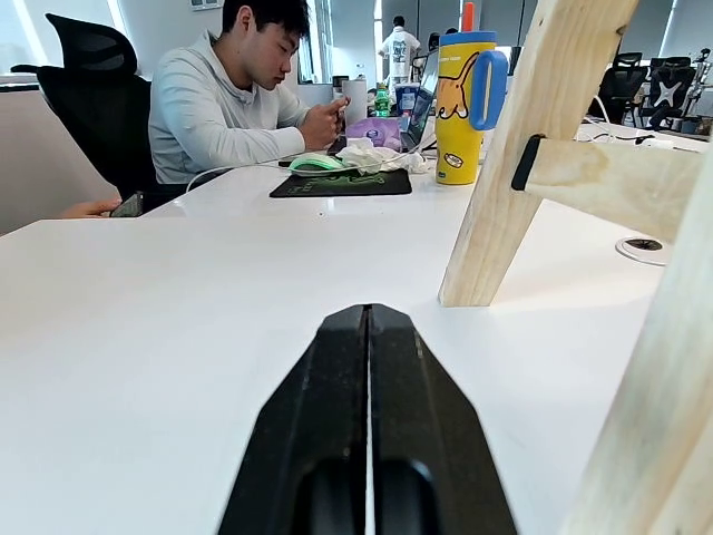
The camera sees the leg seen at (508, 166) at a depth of 6.9 inches.
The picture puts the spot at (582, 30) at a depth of 5.4 inches.
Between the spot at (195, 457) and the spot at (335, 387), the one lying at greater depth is the spot at (195, 457).
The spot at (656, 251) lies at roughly 12.3 inches from the camera.
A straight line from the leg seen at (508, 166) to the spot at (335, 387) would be 6.3 inches long.
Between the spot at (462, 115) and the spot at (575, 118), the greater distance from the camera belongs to the spot at (462, 115).
